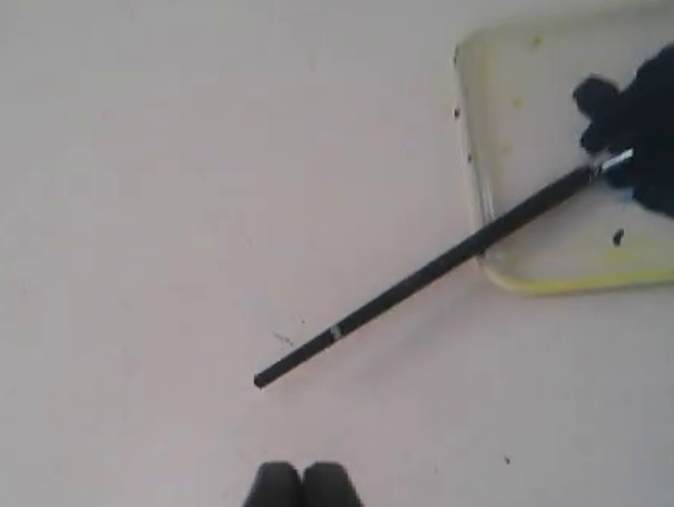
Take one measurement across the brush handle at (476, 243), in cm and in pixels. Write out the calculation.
Actual size ≈ 25.0 cm
Endpoints: (254, 381), (597, 168)
Size in the image = sqrt((597 - 254)^2 + (381 - 168)^2) = 404 px
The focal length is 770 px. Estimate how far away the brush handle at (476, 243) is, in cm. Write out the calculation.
Distance = focal length * actual size / size in the image = 770 * 25.0 / 404 = 47.6 cm
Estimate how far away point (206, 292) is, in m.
0.507
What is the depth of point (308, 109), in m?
0.543
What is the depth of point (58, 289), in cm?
52.7
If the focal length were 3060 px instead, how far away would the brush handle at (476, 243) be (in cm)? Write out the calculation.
Distance = focal length * actual size / size in the image = 3060 * 25.0 / 404 = 189.4 cm
